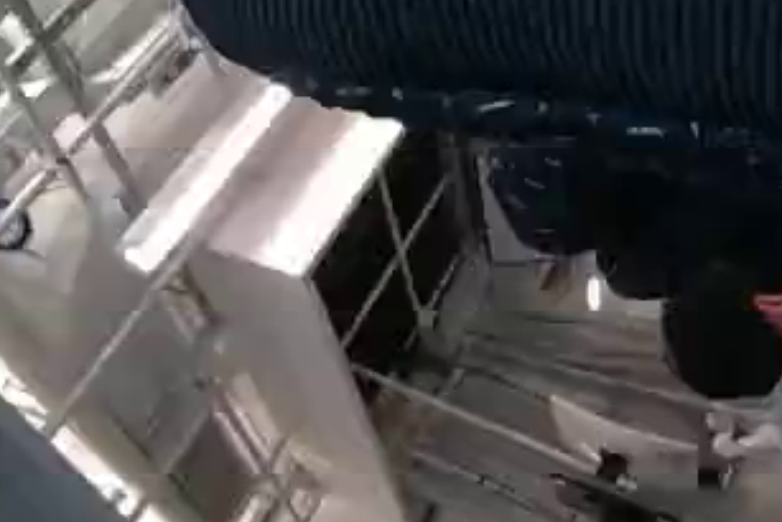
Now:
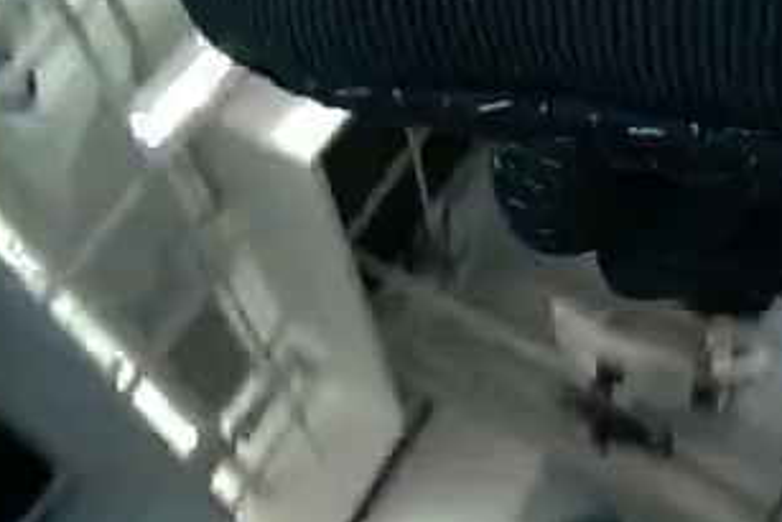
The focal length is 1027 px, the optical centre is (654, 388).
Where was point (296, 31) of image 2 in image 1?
on the gripper
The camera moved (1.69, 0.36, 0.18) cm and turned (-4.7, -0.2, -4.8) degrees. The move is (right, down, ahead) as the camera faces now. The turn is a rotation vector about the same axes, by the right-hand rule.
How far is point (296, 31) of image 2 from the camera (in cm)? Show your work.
Match in image 1: it moves with the camera, so can't triangulate
Depth by eye ≈ 8.0 cm
